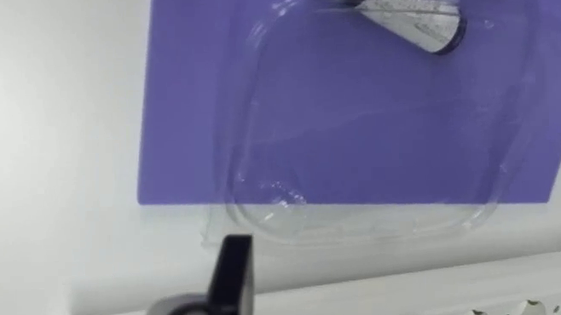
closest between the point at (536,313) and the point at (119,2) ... The point at (119,2).
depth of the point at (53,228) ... 28.6 cm.
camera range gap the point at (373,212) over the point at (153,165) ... 6.1 cm.
